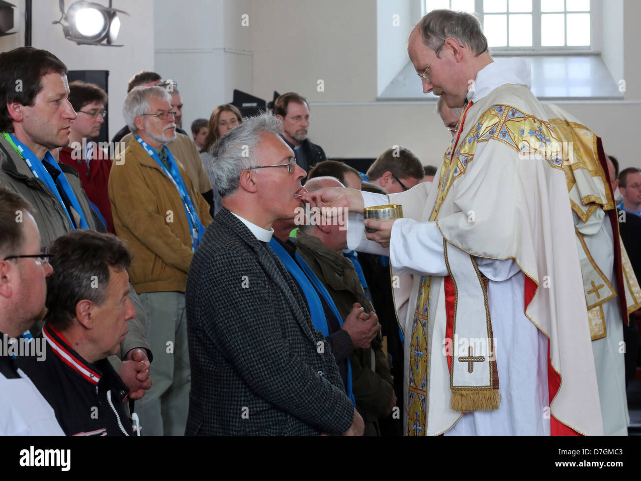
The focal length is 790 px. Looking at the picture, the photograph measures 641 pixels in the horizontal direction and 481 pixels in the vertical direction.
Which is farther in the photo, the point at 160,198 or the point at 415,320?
the point at 160,198

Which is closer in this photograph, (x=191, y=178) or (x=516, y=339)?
(x=516, y=339)

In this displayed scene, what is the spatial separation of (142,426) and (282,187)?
1.99 meters

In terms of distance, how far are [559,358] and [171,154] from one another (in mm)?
2757

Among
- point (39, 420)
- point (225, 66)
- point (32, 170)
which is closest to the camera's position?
point (39, 420)

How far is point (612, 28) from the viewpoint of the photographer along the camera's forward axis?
10364mm

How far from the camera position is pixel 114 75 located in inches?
273

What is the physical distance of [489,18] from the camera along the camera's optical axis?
10920 mm

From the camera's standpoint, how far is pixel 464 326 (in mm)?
2582

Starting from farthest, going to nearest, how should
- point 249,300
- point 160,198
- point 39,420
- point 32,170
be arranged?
point 160,198 > point 32,170 > point 249,300 > point 39,420

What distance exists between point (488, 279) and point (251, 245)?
2.73 feet

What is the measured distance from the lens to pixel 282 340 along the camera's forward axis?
221 cm

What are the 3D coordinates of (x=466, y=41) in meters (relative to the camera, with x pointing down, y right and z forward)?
(-0.70, 0.51, 2.75)

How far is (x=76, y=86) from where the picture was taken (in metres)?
4.13

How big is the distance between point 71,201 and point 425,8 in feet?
29.3

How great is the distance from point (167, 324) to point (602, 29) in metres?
8.74

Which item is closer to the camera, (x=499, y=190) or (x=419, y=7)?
(x=499, y=190)

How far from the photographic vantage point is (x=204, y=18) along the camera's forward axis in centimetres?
938

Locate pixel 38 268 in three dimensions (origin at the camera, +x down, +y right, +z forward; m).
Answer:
(0.07, -0.67, 1.87)

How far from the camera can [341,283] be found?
10.4 feet

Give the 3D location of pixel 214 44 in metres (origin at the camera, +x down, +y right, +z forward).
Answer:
(-2.35, -1.27, 9.44)

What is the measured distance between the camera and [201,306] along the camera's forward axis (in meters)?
2.25

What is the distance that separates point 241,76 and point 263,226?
25.7 feet
